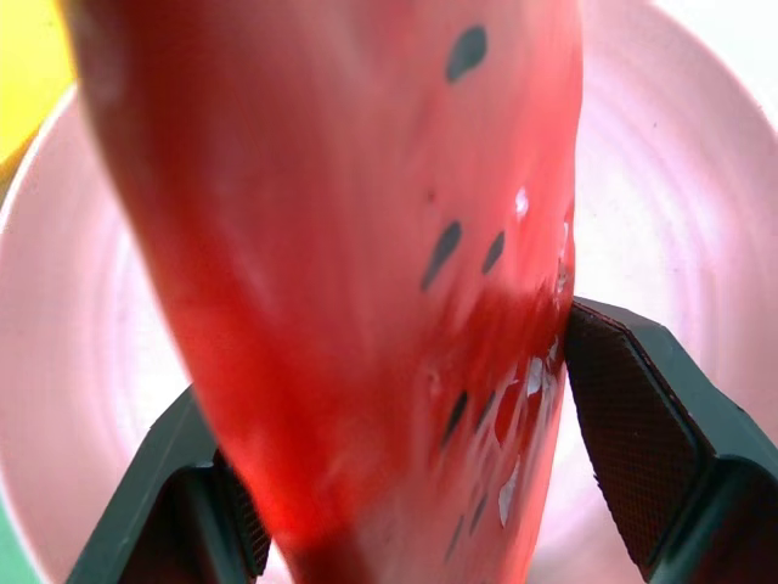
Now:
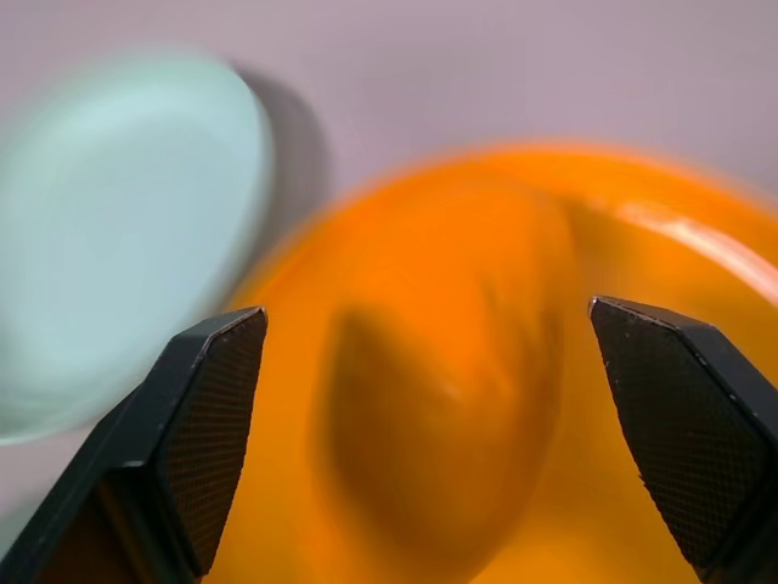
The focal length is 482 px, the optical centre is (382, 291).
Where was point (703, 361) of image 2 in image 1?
on the gripper
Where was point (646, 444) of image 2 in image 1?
on the gripper
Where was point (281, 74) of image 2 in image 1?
out of view
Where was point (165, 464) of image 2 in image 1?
on the gripper
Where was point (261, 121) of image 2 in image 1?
out of view
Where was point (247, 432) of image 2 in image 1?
on the gripper
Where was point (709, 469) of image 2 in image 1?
on the gripper
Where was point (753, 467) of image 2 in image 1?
on the gripper
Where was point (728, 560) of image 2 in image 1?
on the gripper
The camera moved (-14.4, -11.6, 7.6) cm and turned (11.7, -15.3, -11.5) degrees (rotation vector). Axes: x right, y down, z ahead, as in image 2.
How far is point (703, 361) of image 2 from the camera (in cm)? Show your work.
In image 1: it moves with the camera, so can't triangulate
Estimated depth ~ 6.8 cm
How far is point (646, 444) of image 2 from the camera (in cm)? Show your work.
In image 1: it moves with the camera, so can't triangulate
Estimated depth ~ 8.2 cm
